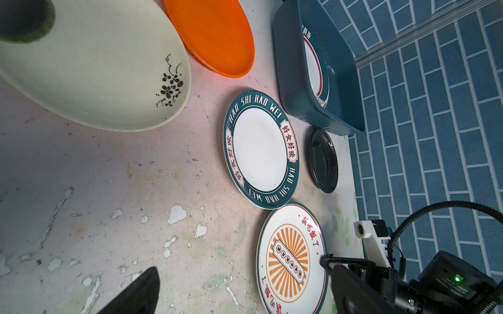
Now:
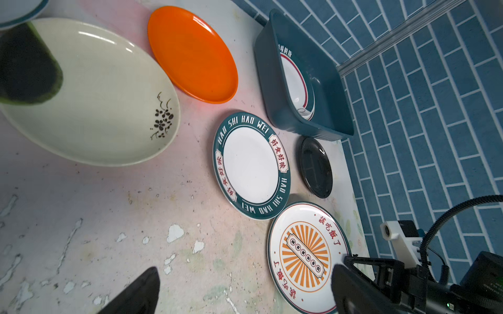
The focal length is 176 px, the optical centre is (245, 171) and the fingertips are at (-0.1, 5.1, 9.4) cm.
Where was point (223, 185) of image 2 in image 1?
[231, 168]
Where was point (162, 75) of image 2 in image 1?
[173, 34]
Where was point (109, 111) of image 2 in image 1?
[110, 66]
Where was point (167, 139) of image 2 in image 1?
[175, 109]
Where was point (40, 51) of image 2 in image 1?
out of view
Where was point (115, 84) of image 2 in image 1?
[119, 36]
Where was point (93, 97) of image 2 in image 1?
[92, 47]
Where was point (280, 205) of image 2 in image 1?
[286, 196]
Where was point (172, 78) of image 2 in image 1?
[184, 41]
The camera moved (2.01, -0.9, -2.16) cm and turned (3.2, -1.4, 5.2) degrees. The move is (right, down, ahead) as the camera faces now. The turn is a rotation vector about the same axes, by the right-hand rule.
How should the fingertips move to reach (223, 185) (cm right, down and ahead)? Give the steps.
Match in image 1: (231, 168)
Lens distortion: small
Corrected for the turn = (231, 168) rotated by (-3.2, 1.4, -5.2) degrees = (236, 179)
Disparity in x = 236 - 223 = 13 px
Pixels from centre = 236 - 245 = -9 px
Depth = (focal length × move right - pixels from centre × move ahead) / disparity = (176 × 2.01 - (-9) × (-2.16)) / 13 = (353.76 - 19.44) / 13 = 334.32 / 13 = 25.7 cm
Right of the camera ≈ -3.2 cm
Down from the camera ≈ 1.9 cm
From the fingertips = (right, down, depth) - fingertips = (-3.2, 1.9, 25.7) - (-0.1, 5.1, 9.4) = (-3.1, -3.2, 16.3) cm
If I closed now, would that point be between the fingertips? no
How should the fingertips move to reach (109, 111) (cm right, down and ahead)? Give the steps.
Match in image 1: (110, 66)
Lens distortion: small, but non-square pixels can throw off triangulation
Estimated depth ≈ 20.0 cm
Right of the camera ≈ -15.4 cm
Down from the camera ≈ -6.4 cm
From the fingertips = (right, down, depth) - fingertips = (-15.4, -6.4, 20.0) - (-0.1, 5.1, 9.4) = (-15.3, -11.5, 10.6) cm
If I closed now, would that point be between the fingertips? no
